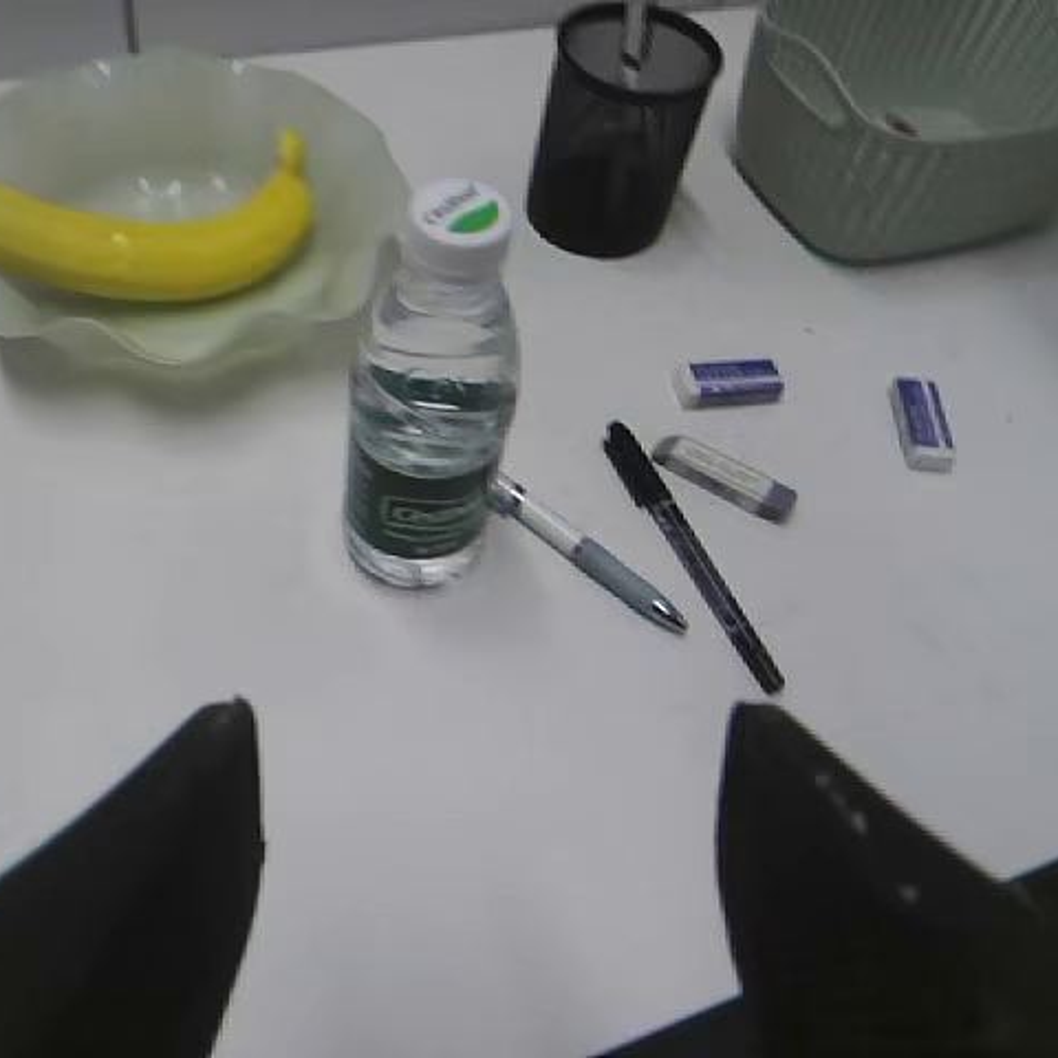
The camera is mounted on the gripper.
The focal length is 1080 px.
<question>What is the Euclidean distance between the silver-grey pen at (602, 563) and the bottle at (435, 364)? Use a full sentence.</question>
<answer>The distance of the silver-grey pen at (602, 563) from the bottle at (435, 364) is about 14.1 centimeters.</answer>
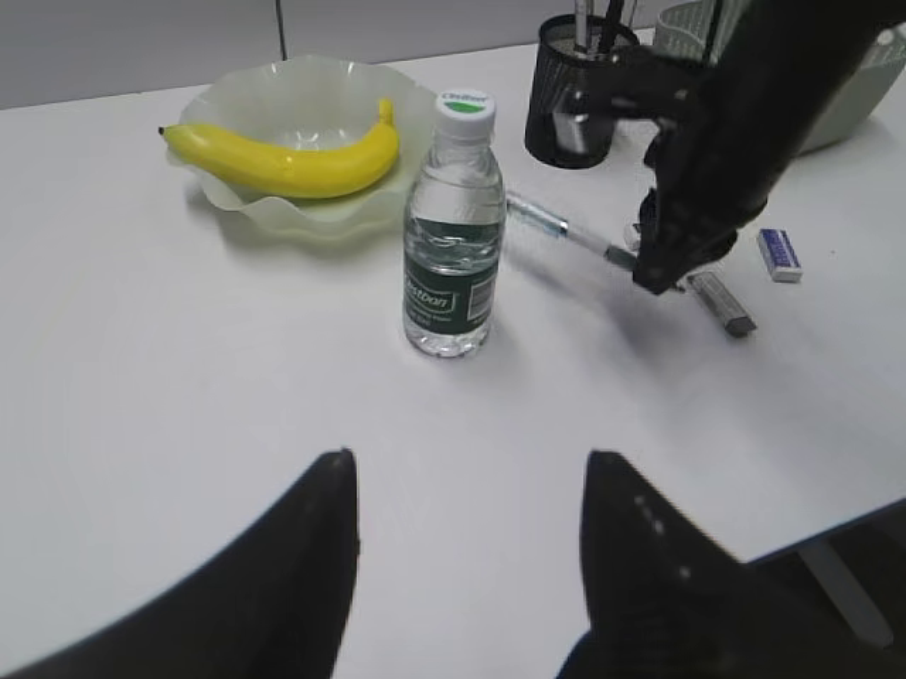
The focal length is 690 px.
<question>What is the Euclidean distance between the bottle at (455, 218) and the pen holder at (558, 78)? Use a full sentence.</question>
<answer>The distance of the bottle at (455, 218) from the pen holder at (558, 78) is about 24.9 centimeters.</answer>
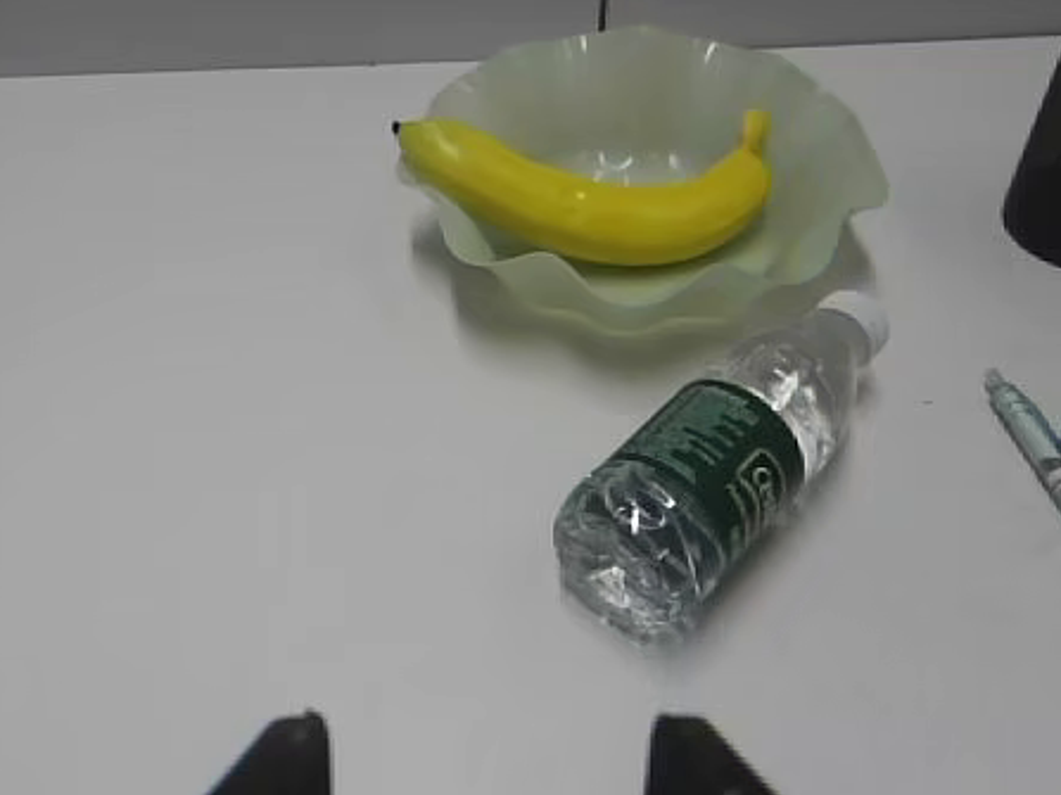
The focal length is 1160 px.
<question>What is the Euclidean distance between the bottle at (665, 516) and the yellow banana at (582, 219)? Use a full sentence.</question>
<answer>The distance of the bottle at (665, 516) from the yellow banana at (582, 219) is about 18.9 centimeters.</answer>
